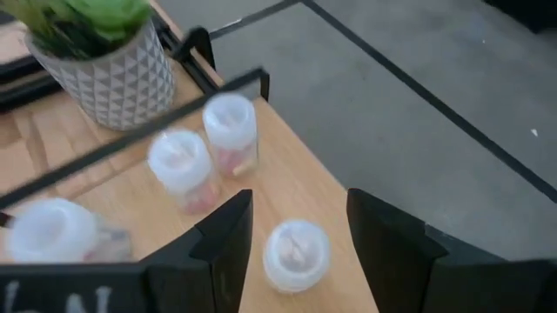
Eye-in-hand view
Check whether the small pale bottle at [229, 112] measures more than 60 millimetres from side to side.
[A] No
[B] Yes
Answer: [A]
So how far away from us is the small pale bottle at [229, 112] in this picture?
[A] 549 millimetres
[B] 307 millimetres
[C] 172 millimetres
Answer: [C]
